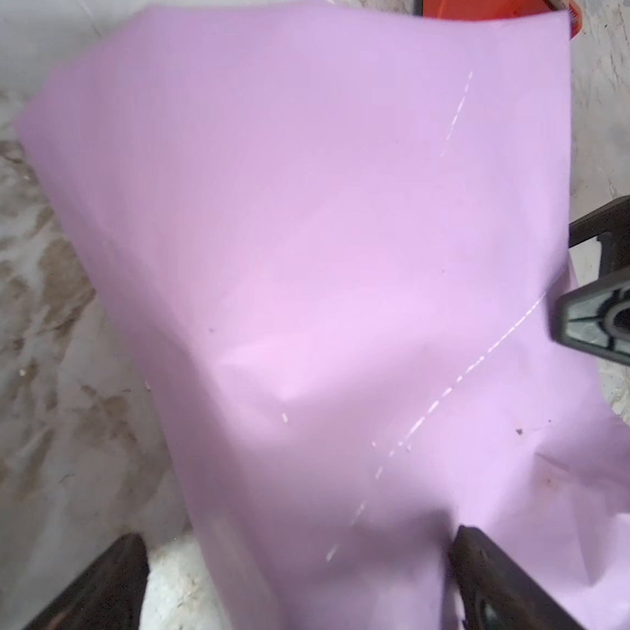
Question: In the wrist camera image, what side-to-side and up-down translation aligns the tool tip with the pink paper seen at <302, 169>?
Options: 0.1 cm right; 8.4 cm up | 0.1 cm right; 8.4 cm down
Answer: 0.1 cm right; 8.4 cm up

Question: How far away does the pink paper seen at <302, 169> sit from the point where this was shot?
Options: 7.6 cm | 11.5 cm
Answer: 7.6 cm

